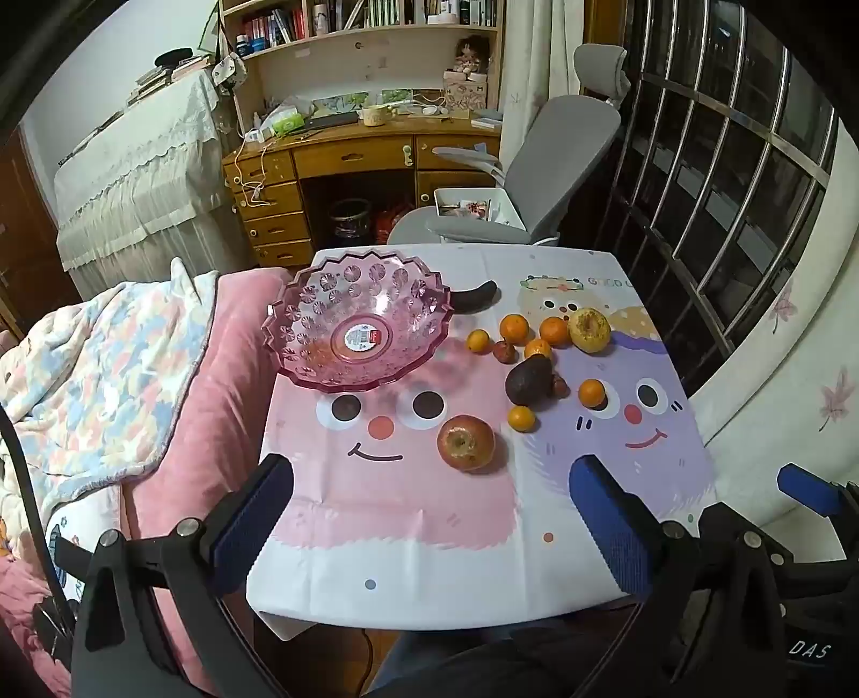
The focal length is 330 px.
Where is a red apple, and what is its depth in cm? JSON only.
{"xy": [466, 440], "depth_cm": 36.2}
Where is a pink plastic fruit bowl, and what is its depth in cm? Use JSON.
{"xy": [356, 321], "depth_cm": 53.6}
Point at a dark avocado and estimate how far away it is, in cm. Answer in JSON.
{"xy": [529, 381], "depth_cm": 40.7}
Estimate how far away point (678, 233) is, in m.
0.547
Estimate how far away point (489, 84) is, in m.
1.117
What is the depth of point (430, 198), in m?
1.266
